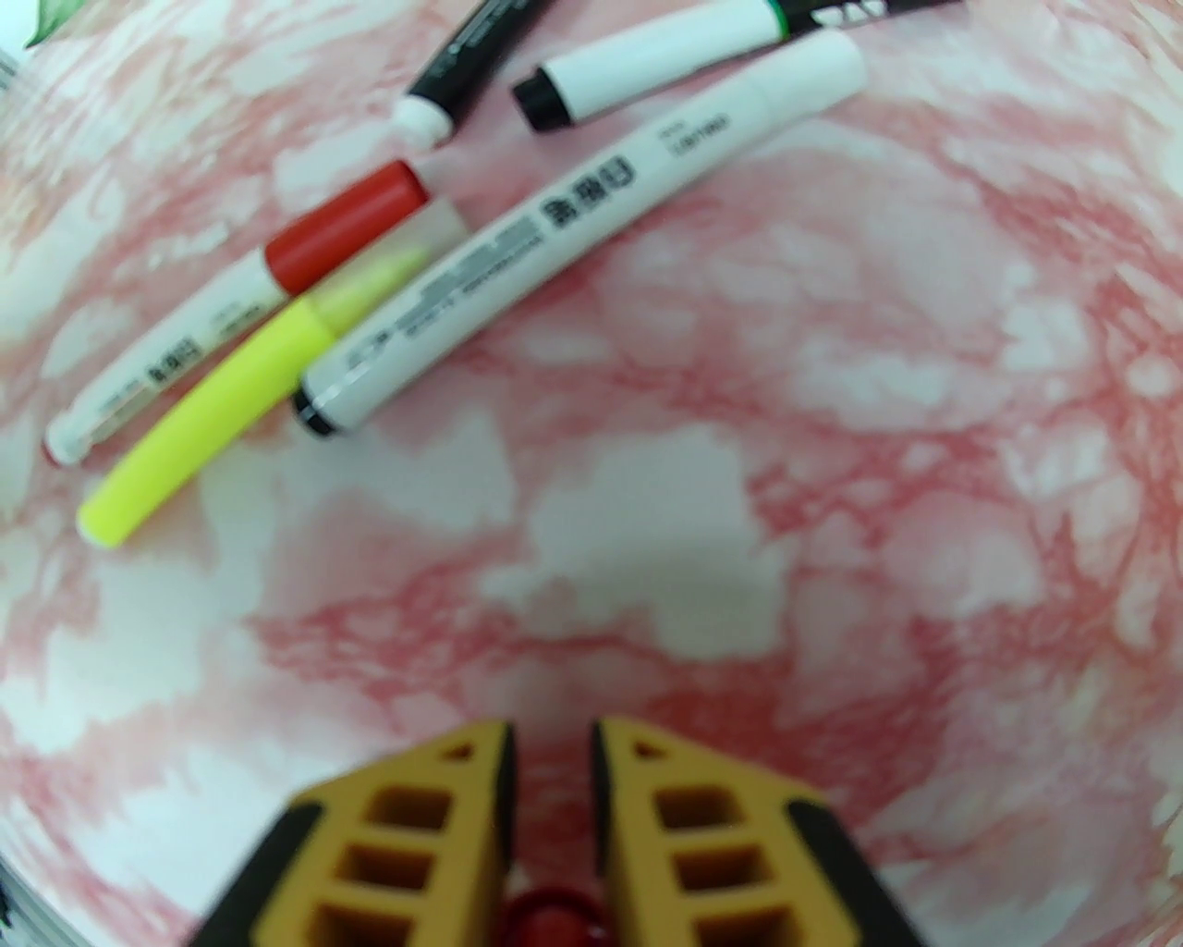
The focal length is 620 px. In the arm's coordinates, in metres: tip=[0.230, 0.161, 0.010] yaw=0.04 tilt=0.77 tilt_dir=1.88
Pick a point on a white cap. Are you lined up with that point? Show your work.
White cap: pixel (420, 119)
Where the gripper would land if lowered straight down: (586, 737)
Error right in the image ≈ -0.032 m
Error up in the image ≈ 0.128 m
Image right, in the arm's axes = (cos(yaw), sin(yaw)) = (cos(0.04), sin(0.04)) = (0.999, 0.040)
Image up, in the arm's axes = (-sin(yaw), cos(yaw)) = (-0.040, 0.999)
Move = error right × image right + error up × image up = -0.032 × (0.999, 0.040) + 0.128 × (-0.040, 0.999) = (-0.037, 0.127) m
Goal = tip + move = (0.230, 0.161) + (-0.037, 0.127) = (0.193, 0.288) m
Length of the move = √((-0.037)² + 0.127²) = 0.132 m
Lined up (within 0.02 m)? 0.132 ≥ 0.02, so no
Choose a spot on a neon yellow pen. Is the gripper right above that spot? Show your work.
Neon yellow pen: pixel (261, 373)
Where the gripper would land if lowered straight down: (586, 737)
Error right in the image ≈ -0.066 m
Error up in the image ≈ 0.071 m
Image right, in the arm's axes = (cos(yaw), sin(yaw)) = (cos(0.04), sin(0.04)) = (0.999, 0.040)
Image up, in the arm's axes = (-sin(yaw), cos(yaw)) = (-0.040, 0.999)
Move = error right × image right + error up × image up = -0.066 × (0.999, 0.040) + 0.071 × (-0.040, 0.999) = (-0.069, 0.068) m
Goal = tip + move = (0.230, 0.161) + (-0.069, 0.068) = (0.161, 0.229) m
Length of the move = √((-0.069)² + 0.068²) = 0.097 m
Lined up (within 0.02 m)? 0.097 ≥ 0.02, so no
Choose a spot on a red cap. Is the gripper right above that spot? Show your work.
Red cap: pixel (335, 231)
Where the gripper would land if lowered straight down: (586, 737)
Error right in the image ≈ -0.049 m
Error up in the image ≈ 0.100 m
Image right, in the arm's axes = (cos(yaw), sin(yaw)) = (cos(0.04), sin(0.04)) = (0.999, 0.040)
Image up, in the arm's axes = (-sin(yaw), cos(yaw)) = (-0.040, 0.999)
Move = error right × image right + error up × image up = -0.049 × (0.999, 0.040) + 0.100 × (-0.040, 0.999) = (-0.053, 0.098) m
Goal = tip + move = (0.230, 0.161) + (-0.053, 0.098) = (0.177, 0.259) m
Length of the move = √((-0.053)² + 0.098²) = 0.111 m
Lined up (within 0.02 m)? 0.111 ≥ 0.02, so no
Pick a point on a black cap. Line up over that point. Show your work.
Black cap: pixel (540, 100)
Where the gripper would land if lowered straight down: (586, 737)
Error right in the image ≈ -0.003 m
Error up in the image ≈ 0.125 m
Image right, in the arm's axes = (cos(yaw), sin(yaw)) = (cos(0.04), sin(0.04)) = (0.999, 0.040)
Image up, in the arm's axes = (-sin(yaw), cos(yaw)) = (-0.040, 0.999)
Move = error right × image right + error up × image up = -0.003 × (0.999, 0.040) + 0.125 × (-0.040, 0.999) = (-0.008, 0.125) m
Goal = tip + move = (0.230, 0.161) + (-0.008, 0.125) = (0.222, 0.286) m
Length of the move = √((-0.008)² + 0.125²) = 0.125 m
Already lined up (within 0.02 m)? 0.125 ≥ 0.02, so no
